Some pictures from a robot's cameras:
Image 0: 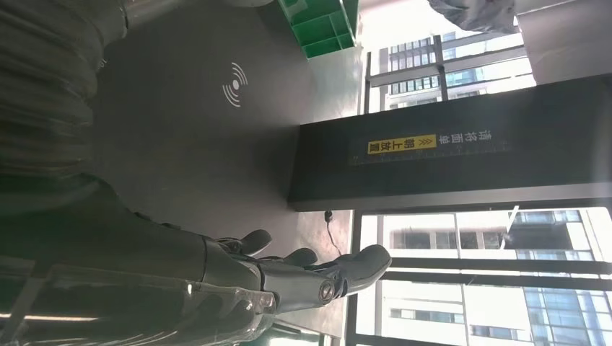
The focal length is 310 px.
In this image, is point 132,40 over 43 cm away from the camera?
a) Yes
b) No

b

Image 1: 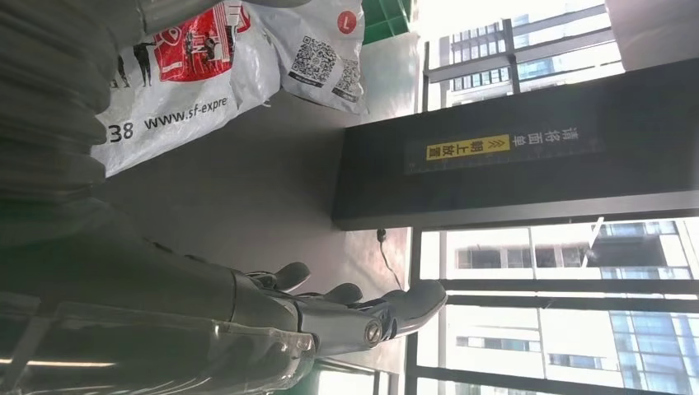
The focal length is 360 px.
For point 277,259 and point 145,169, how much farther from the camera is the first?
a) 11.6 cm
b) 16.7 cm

a

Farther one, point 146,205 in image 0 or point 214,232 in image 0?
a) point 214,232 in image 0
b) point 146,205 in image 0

a

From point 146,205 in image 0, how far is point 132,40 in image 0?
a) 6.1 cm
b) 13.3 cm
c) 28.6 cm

b

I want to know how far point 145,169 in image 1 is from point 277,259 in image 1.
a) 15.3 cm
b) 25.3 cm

a

